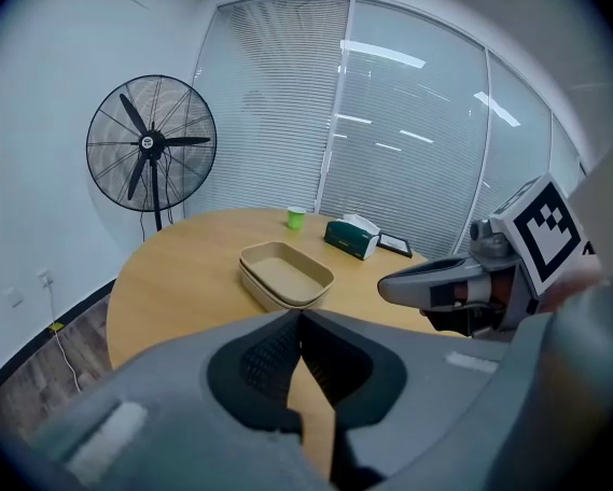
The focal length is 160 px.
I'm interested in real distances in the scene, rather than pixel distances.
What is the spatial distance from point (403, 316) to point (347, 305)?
122 millimetres

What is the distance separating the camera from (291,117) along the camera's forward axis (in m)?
0.80

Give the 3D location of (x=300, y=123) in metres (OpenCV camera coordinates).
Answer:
(-0.031, -0.716, 0.804)

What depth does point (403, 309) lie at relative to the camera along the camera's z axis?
0.32 meters

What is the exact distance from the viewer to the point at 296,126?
2.669ft

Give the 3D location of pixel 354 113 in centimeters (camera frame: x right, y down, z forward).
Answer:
(28.7, -74.4, 74.3)

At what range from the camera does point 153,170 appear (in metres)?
0.65

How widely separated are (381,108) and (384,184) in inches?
17.95

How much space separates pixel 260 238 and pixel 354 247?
0.29m

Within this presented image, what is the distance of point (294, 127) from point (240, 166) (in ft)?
1.40

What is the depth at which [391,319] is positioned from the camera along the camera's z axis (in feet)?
0.94

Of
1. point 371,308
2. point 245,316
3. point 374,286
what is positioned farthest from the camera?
point 374,286

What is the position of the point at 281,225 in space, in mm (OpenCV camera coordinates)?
(-98, -79, 634)

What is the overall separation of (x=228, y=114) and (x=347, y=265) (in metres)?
1.16

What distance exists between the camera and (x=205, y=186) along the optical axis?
3.347 ft

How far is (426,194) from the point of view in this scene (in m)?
0.86

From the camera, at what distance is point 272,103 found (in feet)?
2.52

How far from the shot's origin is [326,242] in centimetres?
56.4

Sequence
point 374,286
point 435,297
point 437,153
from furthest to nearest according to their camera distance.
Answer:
point 437,153, point 374,286, point 435,297

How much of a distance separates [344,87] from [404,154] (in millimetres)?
527

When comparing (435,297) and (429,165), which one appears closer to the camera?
(435,297)

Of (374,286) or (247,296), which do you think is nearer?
(247,296)

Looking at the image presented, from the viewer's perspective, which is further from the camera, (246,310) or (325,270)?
(325,270)
